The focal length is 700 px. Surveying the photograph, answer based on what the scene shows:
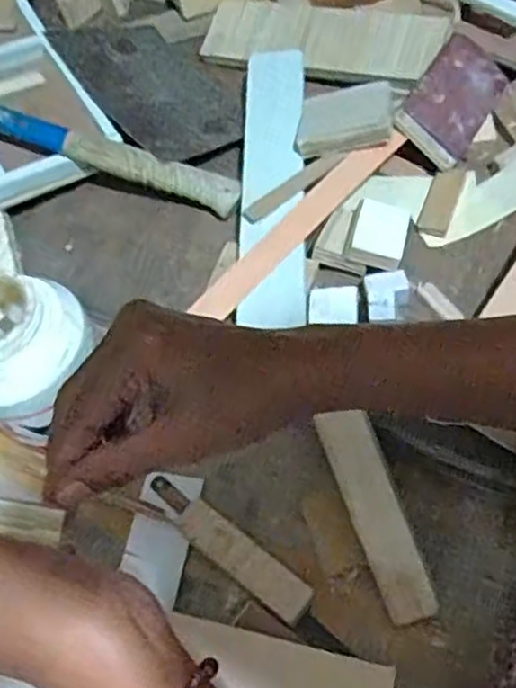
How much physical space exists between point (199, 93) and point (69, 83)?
0.383 ft

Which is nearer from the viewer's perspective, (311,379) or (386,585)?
(311,379)

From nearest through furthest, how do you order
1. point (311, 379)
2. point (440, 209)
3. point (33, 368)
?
1. point (311, 379)
2. point (33, 368)
3. point (440, 209)

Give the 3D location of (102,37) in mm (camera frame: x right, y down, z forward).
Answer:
(-151, -302, 697)

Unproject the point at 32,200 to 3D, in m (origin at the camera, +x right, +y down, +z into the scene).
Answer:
(-0.196, -0.127, 0.632)

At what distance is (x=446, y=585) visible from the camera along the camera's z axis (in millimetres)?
481

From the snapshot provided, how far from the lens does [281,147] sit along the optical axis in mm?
586

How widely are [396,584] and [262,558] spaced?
0.093 m

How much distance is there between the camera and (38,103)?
647 millimetres

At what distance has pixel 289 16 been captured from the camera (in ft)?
2.232

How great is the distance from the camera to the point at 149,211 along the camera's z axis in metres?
0.624

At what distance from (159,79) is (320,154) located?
20.9 cm

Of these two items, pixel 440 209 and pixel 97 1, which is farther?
pixel 97 1

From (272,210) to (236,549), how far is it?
0.839 ft

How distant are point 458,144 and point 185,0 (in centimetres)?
35.6

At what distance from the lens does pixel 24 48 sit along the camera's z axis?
0.663m

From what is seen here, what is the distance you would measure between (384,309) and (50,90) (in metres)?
0.380

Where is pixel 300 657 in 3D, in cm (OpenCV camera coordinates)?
(2.7, 19.4, 43.7)

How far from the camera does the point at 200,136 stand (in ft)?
2.041

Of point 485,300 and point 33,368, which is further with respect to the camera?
point 485,300

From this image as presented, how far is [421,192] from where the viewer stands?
57.3cm

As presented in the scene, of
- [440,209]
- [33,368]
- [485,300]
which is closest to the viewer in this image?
[33,368]

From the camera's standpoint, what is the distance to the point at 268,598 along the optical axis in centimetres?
48.0
